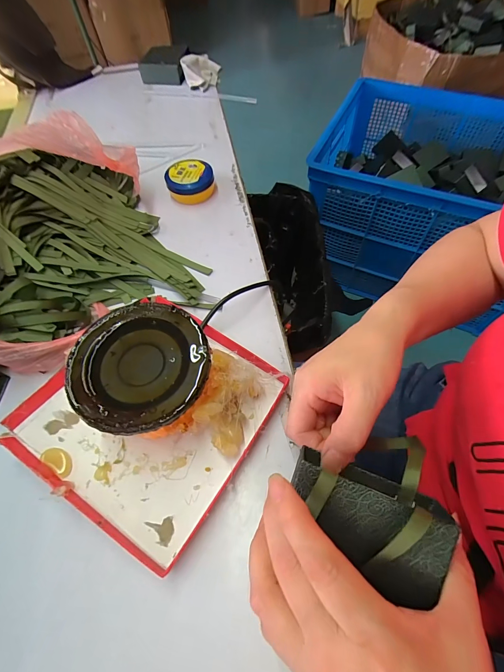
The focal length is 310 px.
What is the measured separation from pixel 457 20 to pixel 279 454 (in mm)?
2011

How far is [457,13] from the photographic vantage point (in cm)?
134.0

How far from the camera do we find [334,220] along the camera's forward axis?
103.2cm

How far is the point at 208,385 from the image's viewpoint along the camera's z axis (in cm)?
27.0

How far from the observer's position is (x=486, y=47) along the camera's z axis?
1236 mm

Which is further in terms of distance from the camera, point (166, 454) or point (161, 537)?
point (166, 454)

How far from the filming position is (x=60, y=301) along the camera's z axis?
38.2 cm

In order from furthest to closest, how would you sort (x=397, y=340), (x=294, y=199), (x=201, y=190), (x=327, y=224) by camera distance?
(x=327, y=224) → (x=294, y=199) → (x=201, y=190) → (x=397, y=340)

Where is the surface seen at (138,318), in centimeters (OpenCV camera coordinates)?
(-10.4, -1.6, 28.4)

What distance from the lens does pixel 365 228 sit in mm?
993

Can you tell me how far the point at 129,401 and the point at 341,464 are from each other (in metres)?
0.169

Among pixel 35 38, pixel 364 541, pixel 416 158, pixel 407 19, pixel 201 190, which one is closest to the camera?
pixel 364 541

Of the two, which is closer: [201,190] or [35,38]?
[201,190]

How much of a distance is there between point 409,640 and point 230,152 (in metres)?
0.615

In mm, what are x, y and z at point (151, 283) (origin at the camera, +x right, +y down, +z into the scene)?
(-130, -68, 402)

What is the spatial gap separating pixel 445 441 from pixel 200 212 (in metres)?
0.441

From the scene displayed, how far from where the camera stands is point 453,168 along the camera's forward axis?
3.389ft

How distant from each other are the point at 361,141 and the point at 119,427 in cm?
146.0

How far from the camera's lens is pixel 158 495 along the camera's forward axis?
27.8cm

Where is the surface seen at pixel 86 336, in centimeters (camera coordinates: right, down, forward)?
(-14.4, 0.1, 27.1)

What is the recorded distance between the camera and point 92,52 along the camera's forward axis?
6.633 ft

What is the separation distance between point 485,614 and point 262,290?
1.252ft

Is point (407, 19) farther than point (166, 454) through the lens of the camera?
Yes
